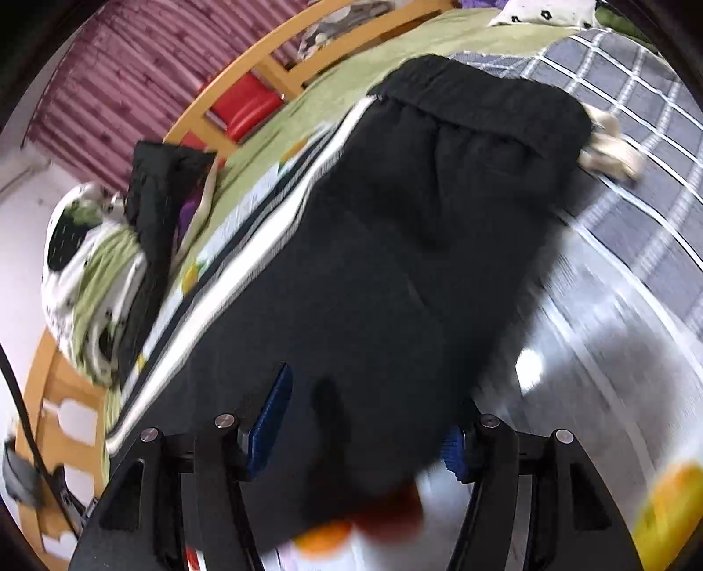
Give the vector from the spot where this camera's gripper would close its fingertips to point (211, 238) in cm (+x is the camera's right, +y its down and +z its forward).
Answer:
(-21.8, -12.7, 23.1)

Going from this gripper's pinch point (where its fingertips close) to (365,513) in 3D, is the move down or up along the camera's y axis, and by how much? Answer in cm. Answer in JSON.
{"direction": "down", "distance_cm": 5.9}

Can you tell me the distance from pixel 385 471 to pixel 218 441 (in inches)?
2.69

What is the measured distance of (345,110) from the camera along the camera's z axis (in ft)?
1.201

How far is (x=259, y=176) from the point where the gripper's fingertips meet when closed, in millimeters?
443

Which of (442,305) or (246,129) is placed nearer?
(442,305)

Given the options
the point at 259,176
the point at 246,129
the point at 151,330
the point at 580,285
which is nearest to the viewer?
the point at 580,285

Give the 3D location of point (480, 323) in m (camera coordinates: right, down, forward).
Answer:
(0.053, 0.010, 0.106)

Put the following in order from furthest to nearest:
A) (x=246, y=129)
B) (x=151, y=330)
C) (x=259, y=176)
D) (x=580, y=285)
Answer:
1. (x=246, y=129)
2. (x=151, y=330)
3. (x=259, y=176)
4. (x=580, y=285)

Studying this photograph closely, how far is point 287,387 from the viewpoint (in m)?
0.103

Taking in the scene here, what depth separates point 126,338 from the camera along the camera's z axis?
0.464 metres

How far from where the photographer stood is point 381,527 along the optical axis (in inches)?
3.42

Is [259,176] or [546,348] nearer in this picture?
[546,348]

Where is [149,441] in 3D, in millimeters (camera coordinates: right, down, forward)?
(-62, 43, 55)

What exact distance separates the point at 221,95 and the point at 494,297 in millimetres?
881

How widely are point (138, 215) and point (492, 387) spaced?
807 mm

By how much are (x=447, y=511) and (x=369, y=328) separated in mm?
90

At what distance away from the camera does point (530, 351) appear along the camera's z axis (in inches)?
3.64

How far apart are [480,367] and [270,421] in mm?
83

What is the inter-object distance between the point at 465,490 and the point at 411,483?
23 mm

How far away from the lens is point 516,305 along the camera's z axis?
10.4 cm

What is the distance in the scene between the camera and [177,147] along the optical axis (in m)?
0.464

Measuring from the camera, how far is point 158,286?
0.484 meters

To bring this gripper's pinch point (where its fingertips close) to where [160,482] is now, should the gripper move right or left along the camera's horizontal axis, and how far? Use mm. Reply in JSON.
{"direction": "left", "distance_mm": 53}

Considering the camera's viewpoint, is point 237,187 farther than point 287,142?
Yes

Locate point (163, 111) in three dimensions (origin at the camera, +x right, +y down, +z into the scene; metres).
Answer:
(-1.468, -1.426, 1.285)

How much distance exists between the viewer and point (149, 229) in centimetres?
44.7
